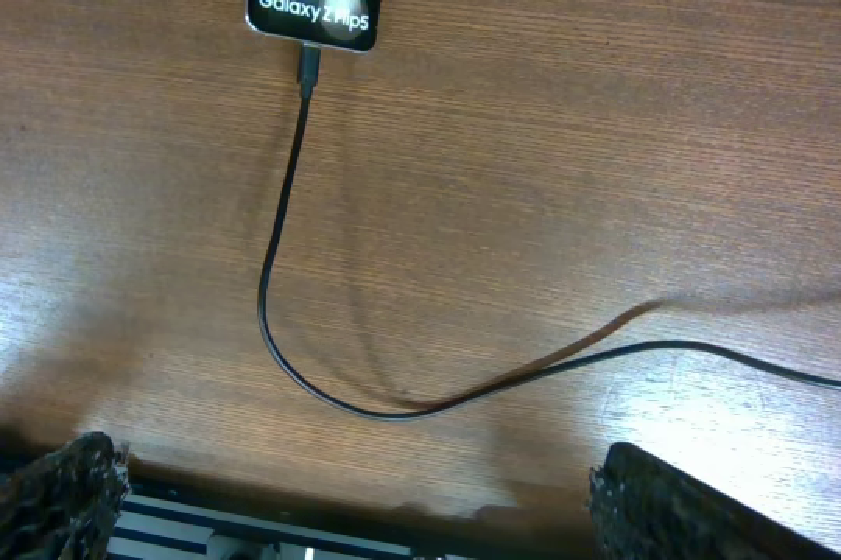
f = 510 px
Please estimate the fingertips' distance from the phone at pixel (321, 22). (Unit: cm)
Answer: 23.7 cm
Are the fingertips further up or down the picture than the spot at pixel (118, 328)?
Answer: down
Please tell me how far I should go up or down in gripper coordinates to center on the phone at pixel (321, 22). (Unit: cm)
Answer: 8.4 cm up
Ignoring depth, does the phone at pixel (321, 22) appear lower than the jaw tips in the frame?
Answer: no
